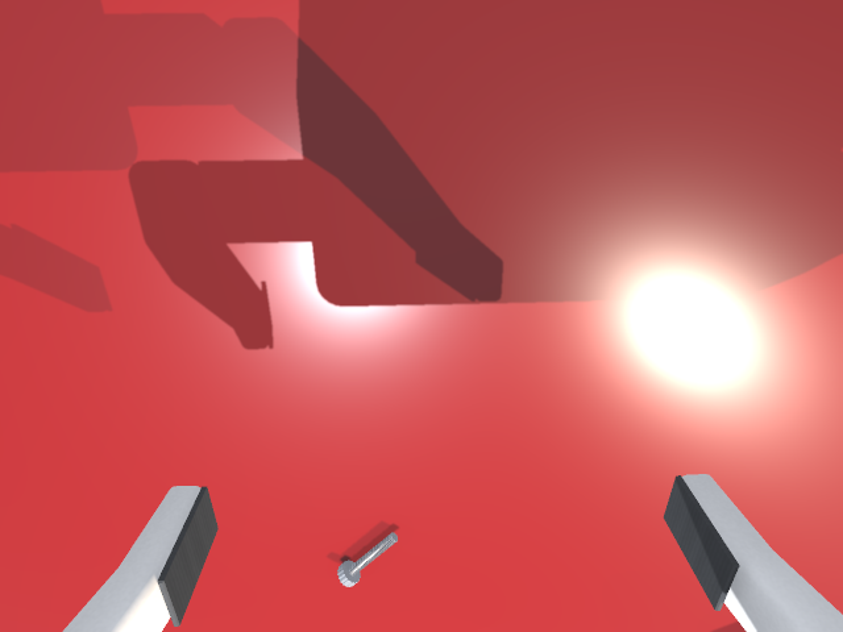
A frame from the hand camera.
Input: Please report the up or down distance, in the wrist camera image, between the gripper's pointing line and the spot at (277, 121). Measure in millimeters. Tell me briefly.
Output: Target offset 79 millimeters up.
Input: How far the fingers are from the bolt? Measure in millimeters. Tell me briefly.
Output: It measures 111 millimeters.
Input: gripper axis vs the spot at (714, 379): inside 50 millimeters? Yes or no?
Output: no
